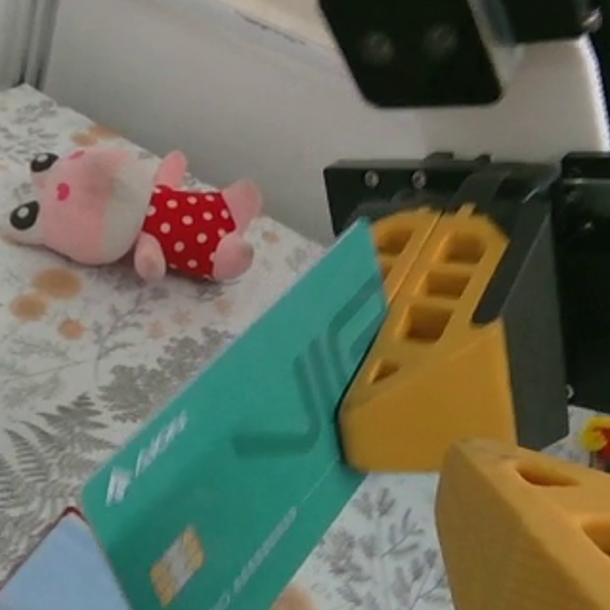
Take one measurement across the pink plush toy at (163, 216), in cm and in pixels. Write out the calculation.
Physical span ≈ 18.1 cm
Opposite edges: (36, 183), (241, 236)
Apparent span = √((241 − 36)² + (236 − 183)²) = 212 px
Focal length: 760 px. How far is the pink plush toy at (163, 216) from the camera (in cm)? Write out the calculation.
Distance from the camera = focal length × physical span ÷ apparent span = 760 × 18.1 ÷ 212 = 64.9 cm
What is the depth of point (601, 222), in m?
0.19
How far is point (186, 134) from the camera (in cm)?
94.3
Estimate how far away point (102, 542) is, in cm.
11.3
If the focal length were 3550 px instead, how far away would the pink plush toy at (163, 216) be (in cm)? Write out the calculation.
Distance from the camera = focal length × physical span ÷ apparent span = 3550 × 18.1 ÷ 212 = 303.1 cm
